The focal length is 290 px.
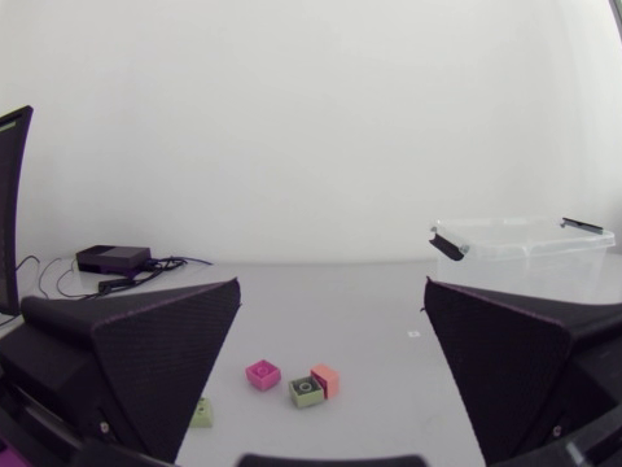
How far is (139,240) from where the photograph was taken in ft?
2.745

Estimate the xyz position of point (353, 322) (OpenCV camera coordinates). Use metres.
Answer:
(0.071, 0.156, 0.493)

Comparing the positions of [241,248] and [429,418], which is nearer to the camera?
[429,418]

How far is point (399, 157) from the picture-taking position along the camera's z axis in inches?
29.60

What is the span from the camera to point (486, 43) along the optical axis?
0.655 meters

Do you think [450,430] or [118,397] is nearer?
[118,397]

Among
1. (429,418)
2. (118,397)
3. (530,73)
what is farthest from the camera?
(530,73)

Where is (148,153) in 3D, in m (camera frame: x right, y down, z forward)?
(-0.502, -0.232, 0.777)

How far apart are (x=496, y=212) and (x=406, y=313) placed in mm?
514

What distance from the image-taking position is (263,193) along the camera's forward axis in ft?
2.592

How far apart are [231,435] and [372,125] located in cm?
74.4

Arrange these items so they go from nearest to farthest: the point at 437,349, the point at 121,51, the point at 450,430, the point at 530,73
1. the point at 450,430
2. the point at 437,349
3. the point at 530,73
4. the point at 121,51

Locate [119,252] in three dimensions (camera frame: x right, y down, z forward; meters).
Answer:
(-0.557, 0.064, 0.725)

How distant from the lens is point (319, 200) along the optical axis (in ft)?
2.583

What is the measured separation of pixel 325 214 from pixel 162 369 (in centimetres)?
74.2

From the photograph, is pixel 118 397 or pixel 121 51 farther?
pixel 121 51

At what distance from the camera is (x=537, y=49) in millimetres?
637

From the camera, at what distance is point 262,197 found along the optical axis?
2.599ft

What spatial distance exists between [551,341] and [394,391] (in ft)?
1.073

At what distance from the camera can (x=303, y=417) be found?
0.282m

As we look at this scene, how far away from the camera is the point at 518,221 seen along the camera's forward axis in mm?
438

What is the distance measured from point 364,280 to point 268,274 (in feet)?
0.801

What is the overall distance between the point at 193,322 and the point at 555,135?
1119 mm
